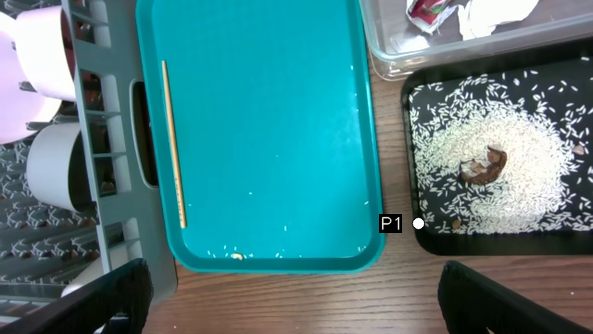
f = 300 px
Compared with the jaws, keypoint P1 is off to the right.
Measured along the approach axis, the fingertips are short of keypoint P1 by 8.2 in.
